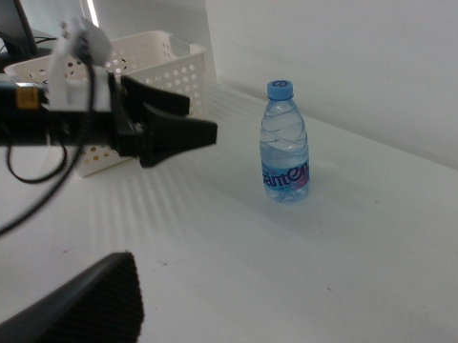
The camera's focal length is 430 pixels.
how far ahead along the gripper direction is the bottle at pixel column 284, row 143
Use metres. Digits only.
Answer:
0.423
Find the left/right offset of the bottle at pixel column 284, row 143 relative to the tips of the gripper. Use metres.
Answer:
left: 0.016
